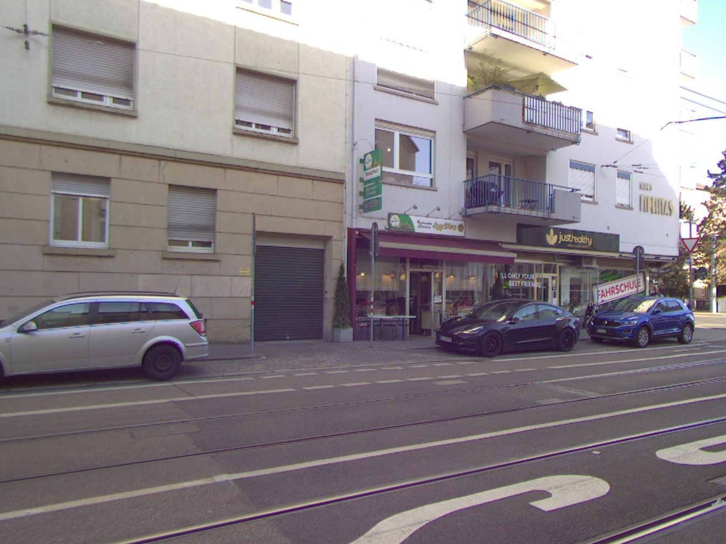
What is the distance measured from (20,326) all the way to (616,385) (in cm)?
950

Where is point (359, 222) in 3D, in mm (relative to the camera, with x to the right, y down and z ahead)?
(-90, -1445, 16378)

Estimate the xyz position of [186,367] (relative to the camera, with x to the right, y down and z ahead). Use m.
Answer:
(-3.40, 1.78, 10.60)

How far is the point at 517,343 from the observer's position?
14508 mm

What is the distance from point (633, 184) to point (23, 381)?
75.3 feet

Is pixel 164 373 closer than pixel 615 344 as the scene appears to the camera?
Yes

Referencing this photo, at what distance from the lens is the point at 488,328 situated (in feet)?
45.1

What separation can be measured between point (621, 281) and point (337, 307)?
52.6 feet

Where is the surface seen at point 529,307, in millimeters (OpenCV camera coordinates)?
(4747, 980, 15093)

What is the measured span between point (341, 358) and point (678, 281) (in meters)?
61.8

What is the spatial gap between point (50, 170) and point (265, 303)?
19.5 ft

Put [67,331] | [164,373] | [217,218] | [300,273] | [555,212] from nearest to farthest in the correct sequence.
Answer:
[67,331], [164,373], [217,218], [300,273], [555,212]

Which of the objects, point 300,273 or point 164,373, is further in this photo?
point 300,273

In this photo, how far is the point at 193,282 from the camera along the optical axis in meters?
14.0

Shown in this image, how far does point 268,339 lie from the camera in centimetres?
1464

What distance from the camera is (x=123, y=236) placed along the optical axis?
1322 centimetres

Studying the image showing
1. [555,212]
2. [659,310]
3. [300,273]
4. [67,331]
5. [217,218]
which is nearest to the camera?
[67,331]

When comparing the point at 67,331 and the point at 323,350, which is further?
the point at 323,350

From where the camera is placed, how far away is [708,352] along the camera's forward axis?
42.0 ft

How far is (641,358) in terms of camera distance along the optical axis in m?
11.9

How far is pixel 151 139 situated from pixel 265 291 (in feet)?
15.5

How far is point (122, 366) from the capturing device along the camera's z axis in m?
10.5

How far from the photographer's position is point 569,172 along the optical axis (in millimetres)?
21168
